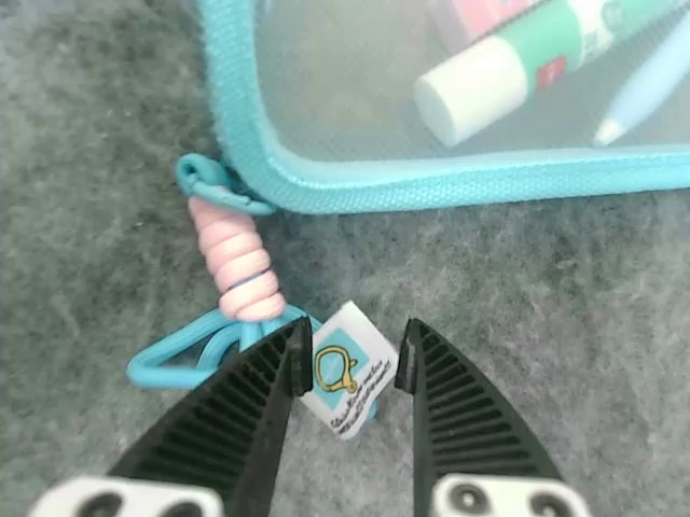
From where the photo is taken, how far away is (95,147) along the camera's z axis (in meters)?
0.133

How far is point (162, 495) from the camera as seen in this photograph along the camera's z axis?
0.072 meters

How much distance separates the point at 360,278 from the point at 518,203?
5.4 cm

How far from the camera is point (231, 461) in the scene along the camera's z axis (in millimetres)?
84

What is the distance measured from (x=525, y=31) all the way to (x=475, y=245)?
6.3 cm

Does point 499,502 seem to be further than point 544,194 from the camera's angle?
No

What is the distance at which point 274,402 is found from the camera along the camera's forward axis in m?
0.103

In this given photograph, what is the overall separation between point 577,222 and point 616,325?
3.8cm

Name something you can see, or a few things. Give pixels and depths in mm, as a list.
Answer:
- white tag (346, 371): 138 mm
- teal strap (178, 354): 145 mm

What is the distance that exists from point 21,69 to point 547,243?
0.158 m

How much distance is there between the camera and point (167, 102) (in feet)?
0.439

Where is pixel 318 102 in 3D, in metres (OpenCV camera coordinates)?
(-0.010, -0.045, 0.139)

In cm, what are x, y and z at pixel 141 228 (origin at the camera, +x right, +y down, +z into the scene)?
(-6.0, -0.9, 13.8)

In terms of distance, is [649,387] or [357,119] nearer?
[357,119]

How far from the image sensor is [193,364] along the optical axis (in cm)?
14.6

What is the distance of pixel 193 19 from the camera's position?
131 millimetres

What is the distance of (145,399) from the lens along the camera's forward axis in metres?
0.145

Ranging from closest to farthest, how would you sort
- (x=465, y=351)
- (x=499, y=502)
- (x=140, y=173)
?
(x=499, y=502), (x=140, y=173), (x=465, y=351)
